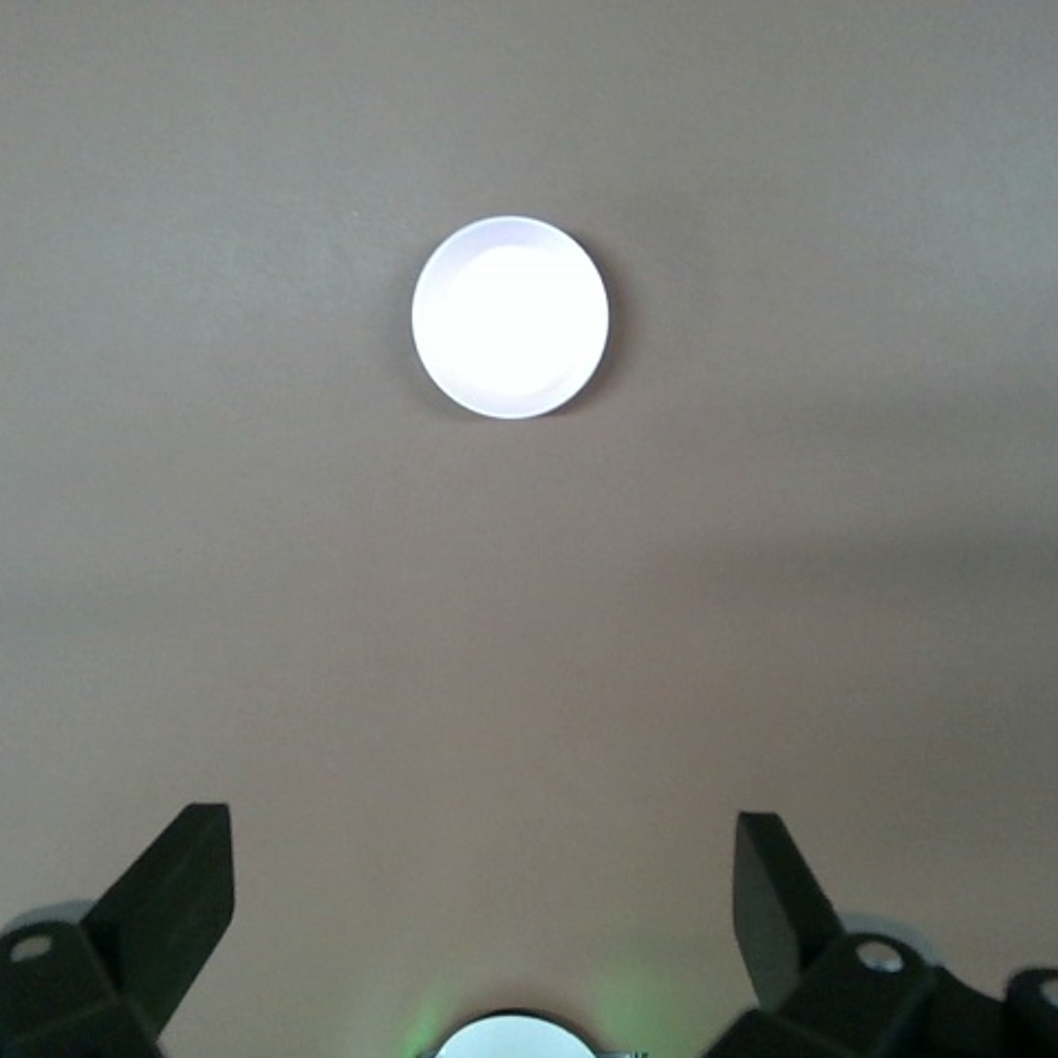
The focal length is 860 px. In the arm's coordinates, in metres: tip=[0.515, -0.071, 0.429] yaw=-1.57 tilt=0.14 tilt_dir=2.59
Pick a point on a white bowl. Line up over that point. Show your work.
White bowl: pixel (510, 296)
Where the gripper would land: (569, 499)
Offset right in the picture ≈ -0.037 m
Offset up in the picture ≈ 0.134 m
Picture right, in the arm's axes = (cos(yaw), sin(yaw)) = (cos(-1.57), sin(-1.57)) = (0.001, -1.000)
Picture up, in the arm's axes = (-sin(yaw), cos(yaw)) = (1.000, 0.001)
Move = offset right · picture right + offset up · picture up = -0.037 · (0.001, -1.000) + 0.134 · (1.000, 0.001) = (0.134, 0.037) m
Goal = tip + move = (0.515, -0.071) + (0.134, 0.037) = (0.649, -0.034) m
Length of the move = √(0.134² + 0.037²) = 0.139 m
Lined up before the move (within 0.02 m)? 0.139 ≥ 0.02, so no
